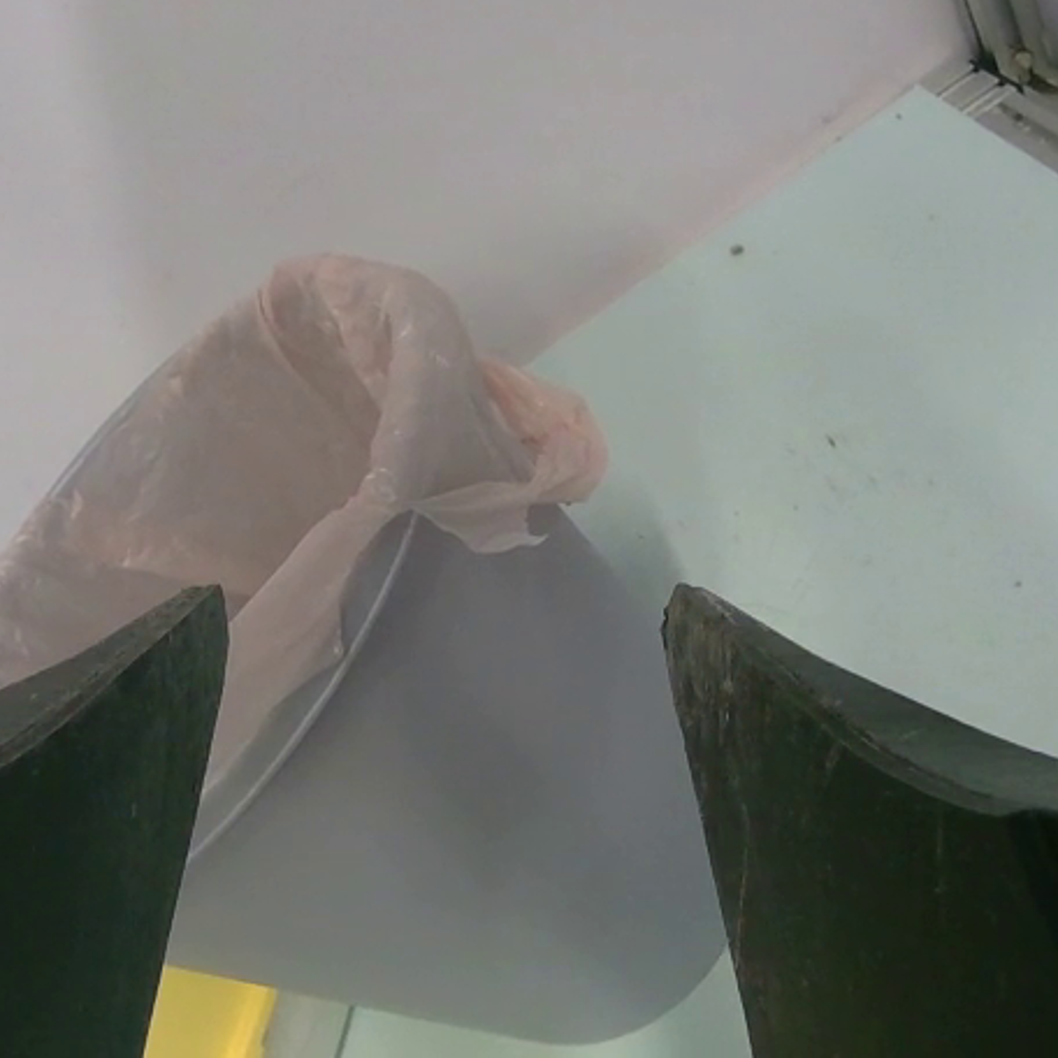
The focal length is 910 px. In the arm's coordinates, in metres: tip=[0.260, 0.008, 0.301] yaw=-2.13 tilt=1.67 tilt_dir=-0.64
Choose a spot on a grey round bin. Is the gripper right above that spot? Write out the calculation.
Grey round bin: pixel (453, 836)
Where the gripper would land: (988, 1033)
Offset right in the picture: about -0.081 m
Offset up in the picture: about 0.026 m
Picture right, in the arm's axes = (cos(yaw), sin(yaw)) = (cos(-2.13), sin(-2.13)) = (-0.531, -0.848)
Picture up, in the arm's axes = (-sin(yaw), cos(yaw)) = (0.848, -0.531)
Move = offset right * picture right + offset up * picture up = -0.081 * (-0.531, -0.848) + 0.026 * (0.848, -0.531) = (0.065, 0.055) m
New position = tip + move = (0.260, 0.008) + (0.065, 0.055) = (0.325, 0.063) m
Distance to move = sqrt(0.065^2 + 0.055^2) = 0.085 m
Lined up (within 0.02 m)? 0.085 >= 0.02, so no
